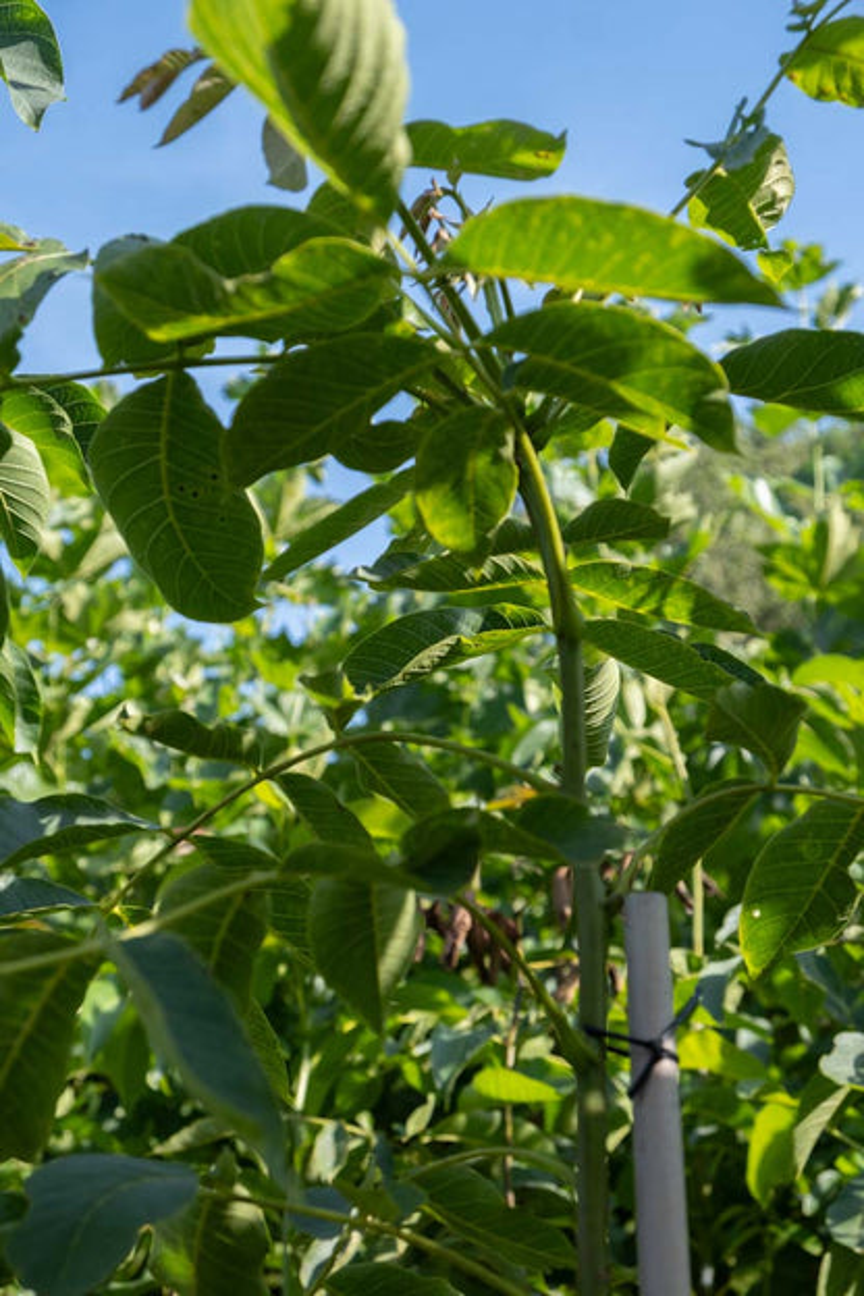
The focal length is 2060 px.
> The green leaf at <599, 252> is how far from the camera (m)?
0.906 metres or so.
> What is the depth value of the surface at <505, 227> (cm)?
Depth: 91.8 centimetres.
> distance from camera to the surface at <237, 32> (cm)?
Estimated at 87.5 centimetres.
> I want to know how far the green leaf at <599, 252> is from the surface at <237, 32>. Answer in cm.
That's roughly 18.2 centimetres.
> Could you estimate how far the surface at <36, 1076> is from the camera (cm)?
That's 99.5 centimetres.
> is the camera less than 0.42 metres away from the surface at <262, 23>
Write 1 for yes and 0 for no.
0
